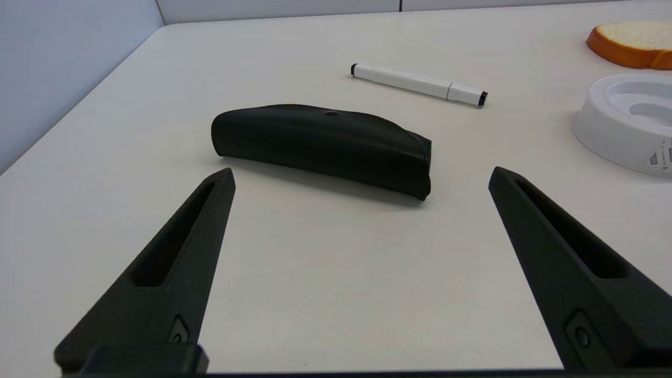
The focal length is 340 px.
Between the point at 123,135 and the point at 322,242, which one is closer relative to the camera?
the point at 322,242

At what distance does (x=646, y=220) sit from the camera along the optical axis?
0.743 feet

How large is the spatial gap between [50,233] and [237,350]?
179 millimetres

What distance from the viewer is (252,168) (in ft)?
0.95

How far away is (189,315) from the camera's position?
0.08m

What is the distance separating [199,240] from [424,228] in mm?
172

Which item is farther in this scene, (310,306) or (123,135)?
(123,135)

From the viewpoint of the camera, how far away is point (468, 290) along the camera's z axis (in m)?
0.20

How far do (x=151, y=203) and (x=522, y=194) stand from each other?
0.26 m

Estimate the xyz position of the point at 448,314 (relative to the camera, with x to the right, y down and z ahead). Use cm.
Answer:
(5.9, 6.6, 18.5)

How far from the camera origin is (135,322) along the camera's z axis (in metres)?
0.06

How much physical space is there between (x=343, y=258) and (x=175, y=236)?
0.14 meters

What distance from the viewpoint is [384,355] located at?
171mm

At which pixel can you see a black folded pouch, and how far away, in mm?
[323,145], 253 mm

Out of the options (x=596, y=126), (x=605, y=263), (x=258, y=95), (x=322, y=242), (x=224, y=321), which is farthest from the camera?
(x=258, y=95)

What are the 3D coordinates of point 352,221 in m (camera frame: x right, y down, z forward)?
(0.008, 0.019, 0.239)

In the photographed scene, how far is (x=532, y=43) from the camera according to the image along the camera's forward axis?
1.515 feet

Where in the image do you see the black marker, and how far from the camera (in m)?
(419, 84), 0.365 m

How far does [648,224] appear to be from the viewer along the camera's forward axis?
0.733ft
